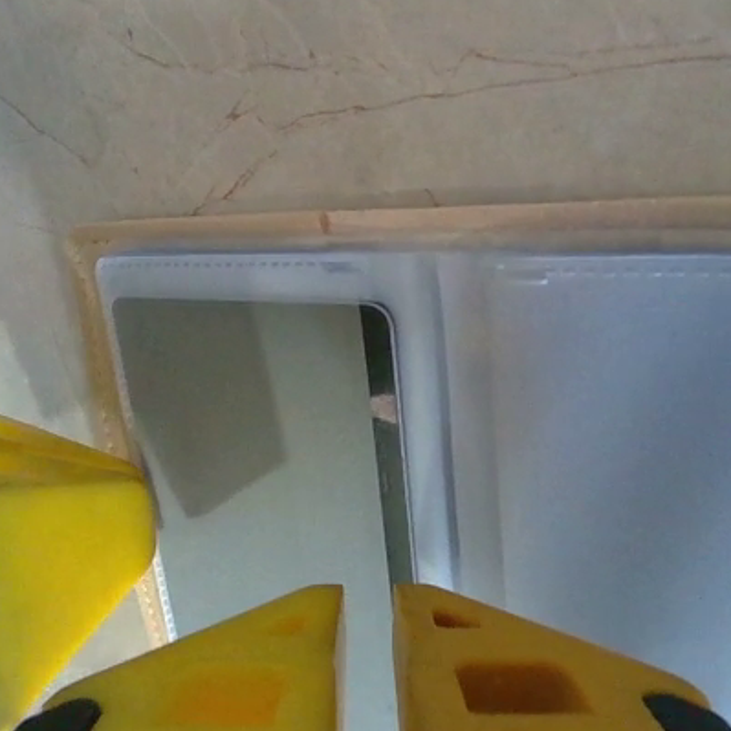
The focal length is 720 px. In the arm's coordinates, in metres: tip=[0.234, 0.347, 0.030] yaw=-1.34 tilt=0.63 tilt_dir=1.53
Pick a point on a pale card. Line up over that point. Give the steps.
Pale card: pixel (308, 513)
Spot straight below the gripper: (438, 556)
Error right in the image ≈ -0.025 m
Error up in the image ≈ 0.000 m
Image right, in the arm's axes = (cos(yaw), sin(yaw)) = (cos(-1.34), sin(-1.34)) = (0.229, -0.973)
Image up, in the arm's axes = (-sin(yaw), cos(yaw)) = (0.973, 0.229)
Move = error right * image right + error up * image up = -0.025 * (0.229, -0.973) + 0.000 * (0.973, 0.229) = (-0.006, 0.024) m
New position = tip + move = (0.234, 0.347) + (-0.006, 0.024) = (0.228, 0.371) m
Distance to move = sqrt((-0.006)^2 + 0.024^2) = 0.025 m
Lined up before the move (within 0.02 m)? 0.025 >= 0.02, so no
